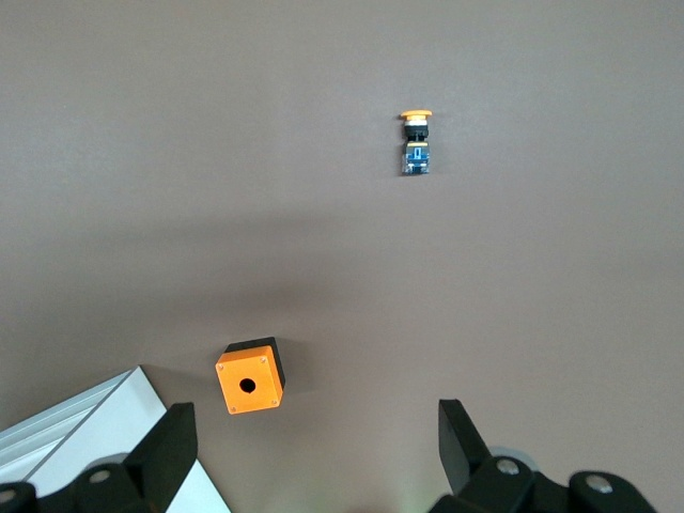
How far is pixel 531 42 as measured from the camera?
20.11 inches

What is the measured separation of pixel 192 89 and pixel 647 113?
0.586m

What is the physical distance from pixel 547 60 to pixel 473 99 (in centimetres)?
10.1

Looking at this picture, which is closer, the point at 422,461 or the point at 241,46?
the point at 241,46

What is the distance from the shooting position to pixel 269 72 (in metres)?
0.524

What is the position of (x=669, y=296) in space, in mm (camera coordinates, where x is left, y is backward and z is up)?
(-462, -582, -55)

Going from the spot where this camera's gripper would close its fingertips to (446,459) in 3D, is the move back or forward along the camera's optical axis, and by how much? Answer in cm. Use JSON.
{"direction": "back", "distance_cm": 2.7}

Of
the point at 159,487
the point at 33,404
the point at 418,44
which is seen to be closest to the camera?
the point at 159,487

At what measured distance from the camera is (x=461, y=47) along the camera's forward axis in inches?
20.24

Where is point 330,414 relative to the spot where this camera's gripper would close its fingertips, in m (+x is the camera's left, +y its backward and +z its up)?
(0.010, -0.469, -0.180)

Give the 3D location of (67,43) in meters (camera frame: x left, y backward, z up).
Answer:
(0.351, -0.520, 0.273)

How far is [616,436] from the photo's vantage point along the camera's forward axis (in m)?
0.634

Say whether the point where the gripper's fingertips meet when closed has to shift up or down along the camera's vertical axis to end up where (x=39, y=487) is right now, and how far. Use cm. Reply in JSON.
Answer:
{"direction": "down", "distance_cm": 16.2}

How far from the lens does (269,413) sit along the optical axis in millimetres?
635

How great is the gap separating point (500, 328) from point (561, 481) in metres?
0.287

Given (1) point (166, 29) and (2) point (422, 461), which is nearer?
(1) point (166, 29)

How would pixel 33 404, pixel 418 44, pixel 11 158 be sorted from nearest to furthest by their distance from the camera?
pixel 418 44
pixel 11 158
pixel 33 404

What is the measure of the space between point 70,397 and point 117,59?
0.500 metres

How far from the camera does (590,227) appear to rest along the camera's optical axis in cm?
56.2

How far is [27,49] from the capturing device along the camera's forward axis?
1.714ft

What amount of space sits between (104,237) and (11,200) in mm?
134

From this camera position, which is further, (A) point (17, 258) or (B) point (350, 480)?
(B) point (350, 480)

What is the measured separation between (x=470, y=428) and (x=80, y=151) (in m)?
0.611

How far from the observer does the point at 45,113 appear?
1.771 ft

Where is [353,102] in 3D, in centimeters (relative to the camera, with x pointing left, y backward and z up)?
(-1.1, -53.1, 20.1)

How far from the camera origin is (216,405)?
63.3 centimetres

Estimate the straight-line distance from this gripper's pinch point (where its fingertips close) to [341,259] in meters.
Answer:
0.418
